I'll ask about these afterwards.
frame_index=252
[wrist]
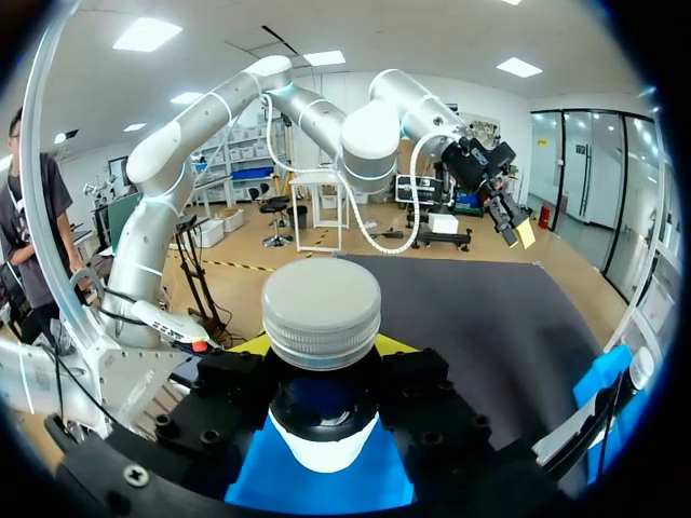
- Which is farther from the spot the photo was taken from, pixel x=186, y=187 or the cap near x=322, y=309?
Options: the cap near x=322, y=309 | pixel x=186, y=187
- pixel x=186, y=187
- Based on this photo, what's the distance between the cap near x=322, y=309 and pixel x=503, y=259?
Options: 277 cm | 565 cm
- 277 cm
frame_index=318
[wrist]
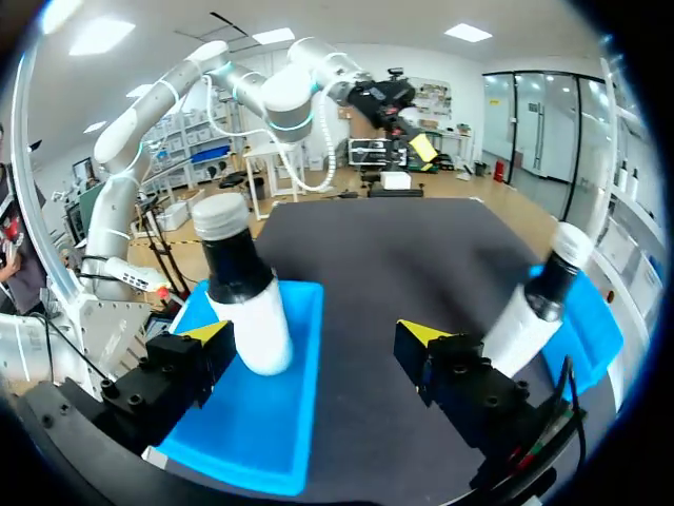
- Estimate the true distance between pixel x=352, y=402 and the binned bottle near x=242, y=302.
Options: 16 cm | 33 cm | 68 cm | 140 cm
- 16 cm
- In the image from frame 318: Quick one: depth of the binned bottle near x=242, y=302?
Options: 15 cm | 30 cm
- 15 cm
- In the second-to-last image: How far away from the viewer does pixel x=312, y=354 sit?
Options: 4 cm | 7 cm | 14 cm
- 7 cm
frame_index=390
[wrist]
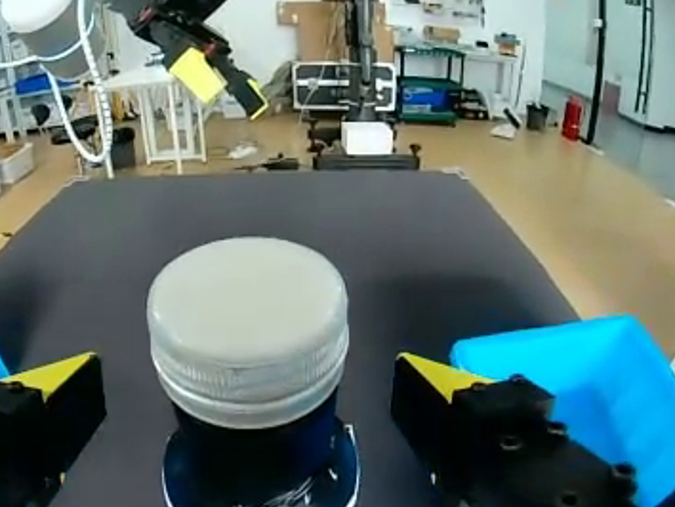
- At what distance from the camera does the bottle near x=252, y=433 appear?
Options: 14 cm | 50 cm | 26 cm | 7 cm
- 7 cm
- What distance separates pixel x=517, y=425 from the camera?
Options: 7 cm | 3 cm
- 7 cm
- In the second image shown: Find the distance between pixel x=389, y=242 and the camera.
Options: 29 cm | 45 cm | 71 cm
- 45 cm
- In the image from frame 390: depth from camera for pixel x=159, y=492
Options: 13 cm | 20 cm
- 20 cm
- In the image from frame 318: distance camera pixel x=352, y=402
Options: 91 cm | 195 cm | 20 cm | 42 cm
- 20 cm
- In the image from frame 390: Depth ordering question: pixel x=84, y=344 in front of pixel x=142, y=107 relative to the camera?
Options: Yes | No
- Yes
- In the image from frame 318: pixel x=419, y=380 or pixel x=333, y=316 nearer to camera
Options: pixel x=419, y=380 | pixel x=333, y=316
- pixel x=419, y=380
